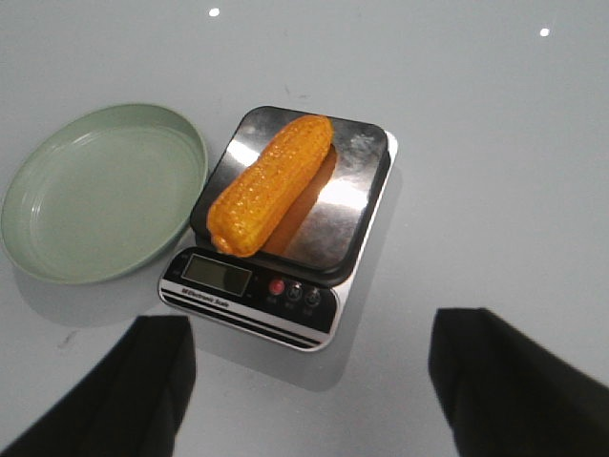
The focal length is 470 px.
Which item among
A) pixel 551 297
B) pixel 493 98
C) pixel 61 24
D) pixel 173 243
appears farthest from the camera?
pixel 61 24

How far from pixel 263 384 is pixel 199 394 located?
4.9cm

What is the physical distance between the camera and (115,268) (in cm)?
40.0

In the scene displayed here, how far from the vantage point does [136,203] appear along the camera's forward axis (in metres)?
0.433

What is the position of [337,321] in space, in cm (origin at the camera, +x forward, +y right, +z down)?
(33.0, 2.3, 6.5)

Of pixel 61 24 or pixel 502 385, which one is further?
pixel 61 24

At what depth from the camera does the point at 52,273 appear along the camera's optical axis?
40.1 cm

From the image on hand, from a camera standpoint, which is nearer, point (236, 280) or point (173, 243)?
point (236, 280)

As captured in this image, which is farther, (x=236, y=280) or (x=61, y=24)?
(x=61, y=24)

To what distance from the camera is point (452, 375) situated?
10.2 centimetres

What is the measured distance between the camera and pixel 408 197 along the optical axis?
15.58 inches

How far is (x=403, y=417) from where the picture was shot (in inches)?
12.43

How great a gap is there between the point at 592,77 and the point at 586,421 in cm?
44.7

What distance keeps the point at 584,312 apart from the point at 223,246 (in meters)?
0.254

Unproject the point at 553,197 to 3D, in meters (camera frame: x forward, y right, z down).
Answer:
(0.375, 0.196, -0.024)

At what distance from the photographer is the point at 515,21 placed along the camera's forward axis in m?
0.479

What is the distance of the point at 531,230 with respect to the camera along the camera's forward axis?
1.197 feet

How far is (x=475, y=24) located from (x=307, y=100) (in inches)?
7.60

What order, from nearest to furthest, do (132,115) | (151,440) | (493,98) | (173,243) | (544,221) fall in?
(151,440)
(544,221)
(173,243)
(493,98)
(132,115)

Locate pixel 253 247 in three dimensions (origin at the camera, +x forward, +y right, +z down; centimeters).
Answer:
(33.3, -3.6, 1.4)

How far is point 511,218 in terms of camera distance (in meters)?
0.372

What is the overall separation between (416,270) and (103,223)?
10.98 inches

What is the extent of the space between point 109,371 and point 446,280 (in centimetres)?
30.5
